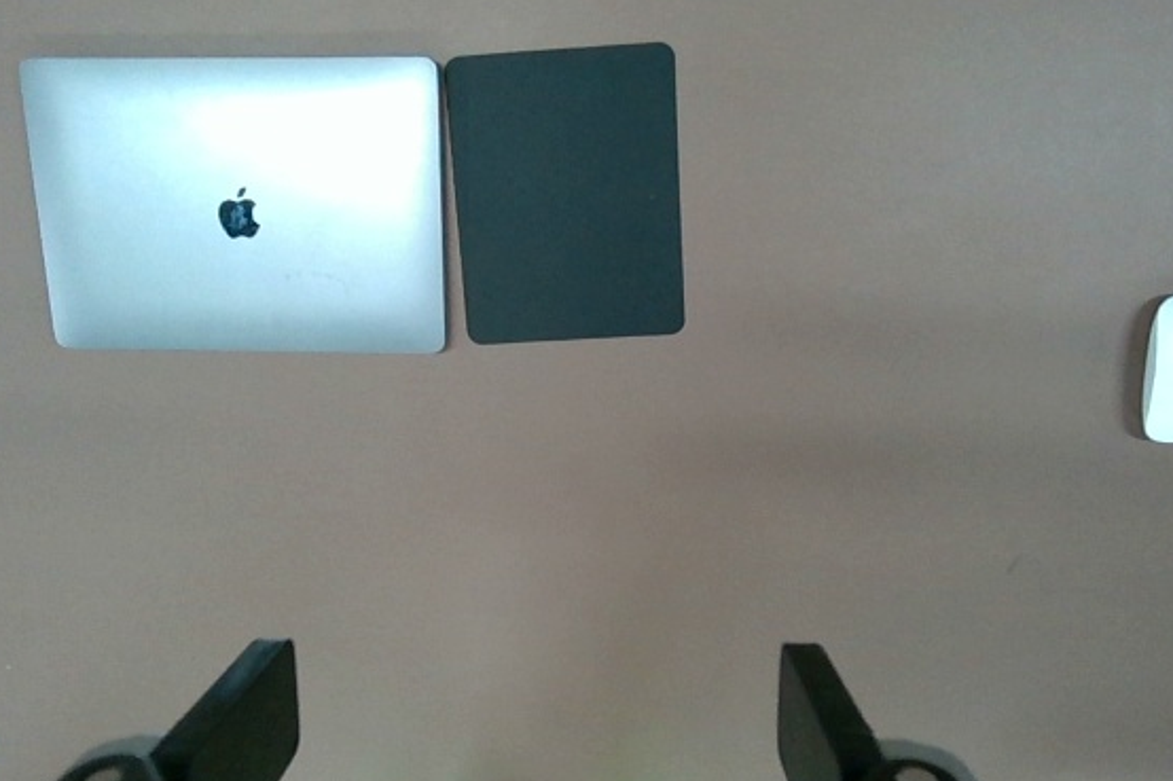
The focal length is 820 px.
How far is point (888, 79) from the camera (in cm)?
57.5
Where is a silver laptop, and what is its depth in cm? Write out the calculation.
Location: (231, 202)
Edges: (40, 207), (442, 204)
Size in the image = √((442 − 40)² + (207 − 204)²) = 402 px
True size ≈ 30.1 cm
Depth = focal length × true size / size in the image = 820 × 30.1 / 402 = 61.4 cm
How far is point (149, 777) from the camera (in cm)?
10.5
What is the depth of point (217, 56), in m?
0.581
